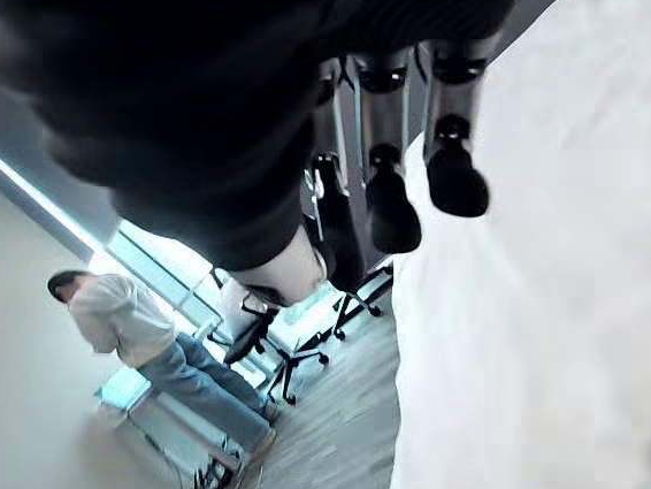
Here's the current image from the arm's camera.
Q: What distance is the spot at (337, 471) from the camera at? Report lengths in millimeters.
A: roughly 1247 millimeters
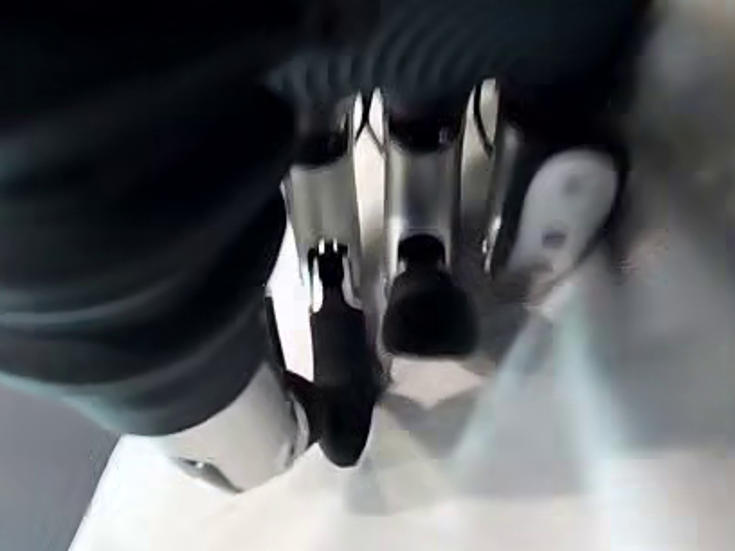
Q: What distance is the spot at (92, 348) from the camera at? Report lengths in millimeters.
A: roughly 75 millimeters
